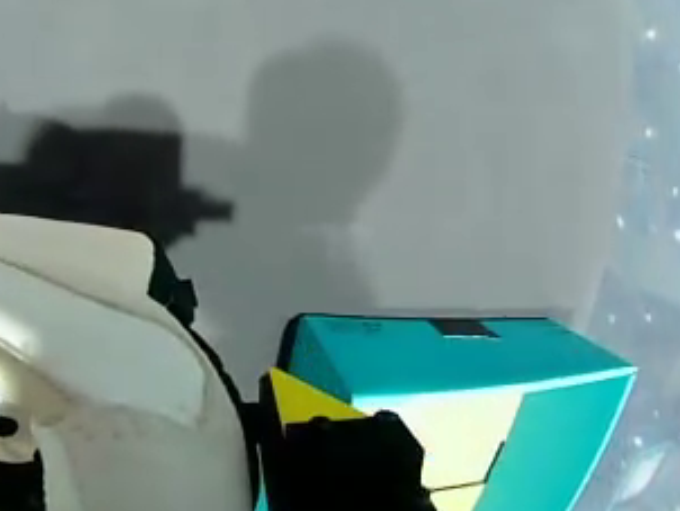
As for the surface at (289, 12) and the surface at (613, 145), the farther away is the surface at (613, 145).
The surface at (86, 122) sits 12.6 inches from the camera.
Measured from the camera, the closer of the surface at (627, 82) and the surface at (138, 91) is the surface at (138, 91).
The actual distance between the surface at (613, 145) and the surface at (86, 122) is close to 21.4 inches.
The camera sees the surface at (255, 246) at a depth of 15.2 inches.
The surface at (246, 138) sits 14.2 inches from the camera.
